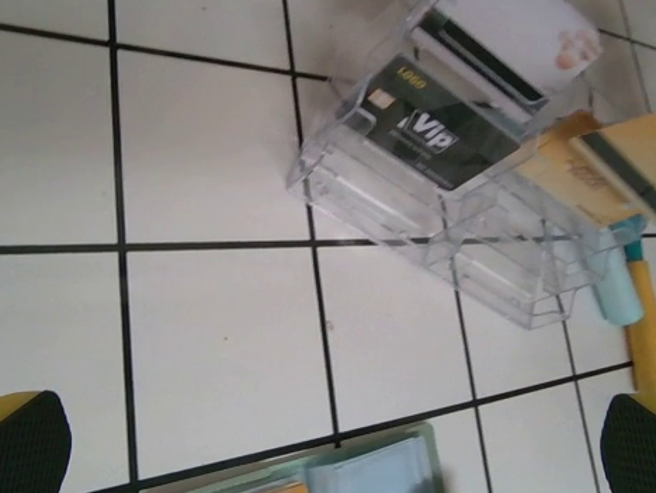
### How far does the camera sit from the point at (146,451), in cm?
24 centimeters

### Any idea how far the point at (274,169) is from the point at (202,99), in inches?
2 inches

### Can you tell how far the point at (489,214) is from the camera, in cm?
38 centimeters

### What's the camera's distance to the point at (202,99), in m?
0.28 meters

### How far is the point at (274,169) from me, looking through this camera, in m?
0.30 meters

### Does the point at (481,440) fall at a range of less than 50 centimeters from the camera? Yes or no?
yes

